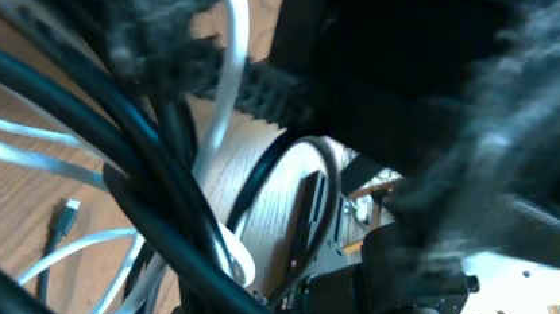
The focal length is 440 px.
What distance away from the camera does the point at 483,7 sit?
0.342 ft

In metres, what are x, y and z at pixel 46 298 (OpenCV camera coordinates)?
(-0.150, 0.091, 0.262)

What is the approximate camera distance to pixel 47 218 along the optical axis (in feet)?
0.940

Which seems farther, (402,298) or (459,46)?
(402,298)

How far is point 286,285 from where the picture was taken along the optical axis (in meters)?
0.441

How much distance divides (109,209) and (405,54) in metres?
0.278

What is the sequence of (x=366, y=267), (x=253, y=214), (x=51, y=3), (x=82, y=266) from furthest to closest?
(x=253, y=214) > (x=366, y=267) > (x=82, y=266) > (x=51, y=3)

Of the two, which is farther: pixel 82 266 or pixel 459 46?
pixel 82 266

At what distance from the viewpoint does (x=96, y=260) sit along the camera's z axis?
0.301m

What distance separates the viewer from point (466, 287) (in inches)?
13.04

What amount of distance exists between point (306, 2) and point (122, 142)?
62 millimetres

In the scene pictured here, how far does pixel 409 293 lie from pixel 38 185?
0.941 ft

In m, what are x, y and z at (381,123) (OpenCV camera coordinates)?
(0.027, -0.009, 0.123)

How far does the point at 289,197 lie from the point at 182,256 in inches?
18.20

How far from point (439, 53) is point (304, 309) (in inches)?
13.52

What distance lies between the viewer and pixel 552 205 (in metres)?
0.095

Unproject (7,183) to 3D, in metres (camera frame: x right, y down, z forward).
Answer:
(-0.184, 0.018, 0.275)

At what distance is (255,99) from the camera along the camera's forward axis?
0.360 ft

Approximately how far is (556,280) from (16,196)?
14.87 inches

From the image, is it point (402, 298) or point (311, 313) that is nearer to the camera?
point (402, 298)

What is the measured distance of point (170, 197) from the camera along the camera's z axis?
81 mm

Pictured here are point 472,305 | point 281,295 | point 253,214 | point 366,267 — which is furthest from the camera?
point 253,214

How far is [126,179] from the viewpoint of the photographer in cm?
8.1
